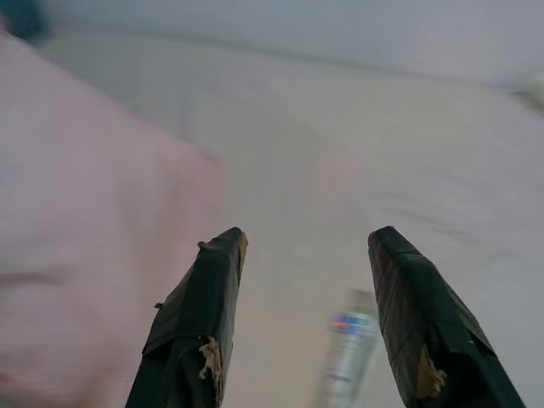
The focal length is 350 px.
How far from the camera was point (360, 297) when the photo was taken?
1.209 feet

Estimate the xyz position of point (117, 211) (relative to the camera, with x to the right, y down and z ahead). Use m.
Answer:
(-0.129, 0.010, 0.284)

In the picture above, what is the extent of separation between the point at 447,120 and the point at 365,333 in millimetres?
633

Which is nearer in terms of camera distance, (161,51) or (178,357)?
(178,357)

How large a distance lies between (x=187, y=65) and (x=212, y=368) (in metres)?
0.840

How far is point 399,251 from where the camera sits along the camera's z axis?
8.7cm

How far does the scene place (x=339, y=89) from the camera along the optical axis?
0.788 meters

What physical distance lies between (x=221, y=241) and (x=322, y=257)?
1.095ft

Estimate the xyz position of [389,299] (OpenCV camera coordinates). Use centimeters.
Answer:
(3.0, 2.6, 8.7)

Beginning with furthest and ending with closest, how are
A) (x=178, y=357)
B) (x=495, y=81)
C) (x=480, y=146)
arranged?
(x=495, y=81)
(x=480, y=146)
(x=178, y=357)

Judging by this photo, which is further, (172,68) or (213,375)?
(172,68)

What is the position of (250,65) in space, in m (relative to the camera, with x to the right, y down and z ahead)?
(-0.053, -0.318, 0.815)

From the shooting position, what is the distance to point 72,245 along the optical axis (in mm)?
251

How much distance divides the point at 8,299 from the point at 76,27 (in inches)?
33.86

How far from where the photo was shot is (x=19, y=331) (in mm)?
226

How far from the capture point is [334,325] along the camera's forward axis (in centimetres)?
34.8

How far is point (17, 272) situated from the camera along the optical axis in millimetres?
234

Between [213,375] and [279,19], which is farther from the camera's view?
[279,19]

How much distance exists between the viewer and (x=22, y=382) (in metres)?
0.222

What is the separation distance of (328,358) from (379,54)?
0.801m

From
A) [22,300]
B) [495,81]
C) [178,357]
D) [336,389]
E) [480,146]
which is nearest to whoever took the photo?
[178,357]

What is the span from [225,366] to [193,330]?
0.055 feet

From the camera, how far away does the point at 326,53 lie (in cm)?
88.8
